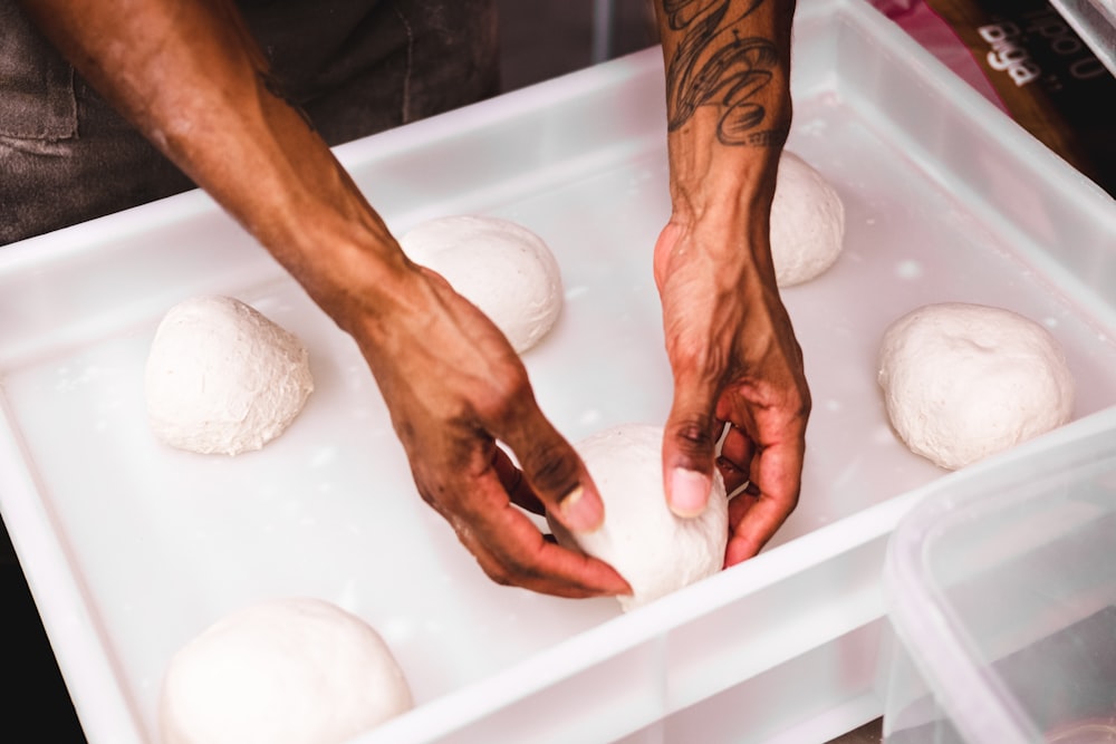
- Edge to edge, how wide is the white dough ball at pixel 647,518 in m? Roughly is fine.
- 0.09 metres
- Would the round dough ball at pixel 971,380 make it through a 0.073 metres-wide passage? True or false?
- false
- Taking depth into account, what's the distance between the white dough ball at pixel 647,518 and the round dough ball at pixel 971,380 in m? Roughly is fine.
- 0.21 metres
